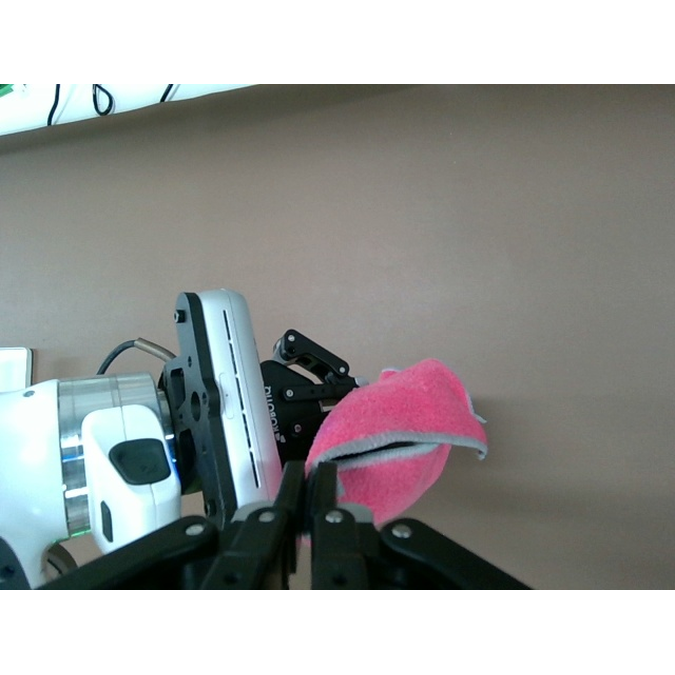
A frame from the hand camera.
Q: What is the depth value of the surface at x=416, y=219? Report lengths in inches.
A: about 21.7 inches
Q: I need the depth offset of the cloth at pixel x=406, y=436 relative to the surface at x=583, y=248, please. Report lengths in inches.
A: about -12.3 inches
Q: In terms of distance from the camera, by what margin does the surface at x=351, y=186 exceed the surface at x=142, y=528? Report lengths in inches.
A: about 16.0 inches
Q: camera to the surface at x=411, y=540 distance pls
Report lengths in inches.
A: about 4.1 inches
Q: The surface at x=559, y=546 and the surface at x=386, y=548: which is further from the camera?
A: the surface at x=559, y=546
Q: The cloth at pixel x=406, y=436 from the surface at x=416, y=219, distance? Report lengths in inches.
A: about 17.1 inches
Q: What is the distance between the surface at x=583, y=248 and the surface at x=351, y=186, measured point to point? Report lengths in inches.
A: about 12.3 inches
